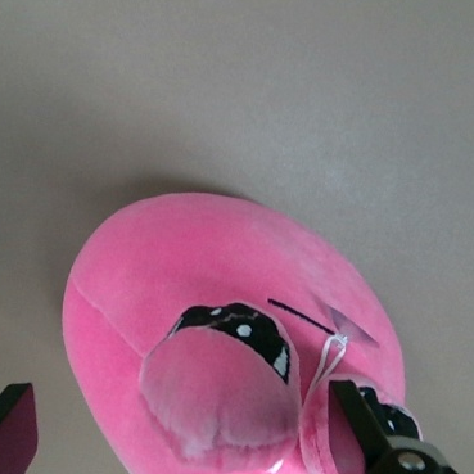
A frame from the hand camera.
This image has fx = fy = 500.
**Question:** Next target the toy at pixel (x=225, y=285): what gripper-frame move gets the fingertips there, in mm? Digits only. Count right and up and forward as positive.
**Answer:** (+17, +10, +94)

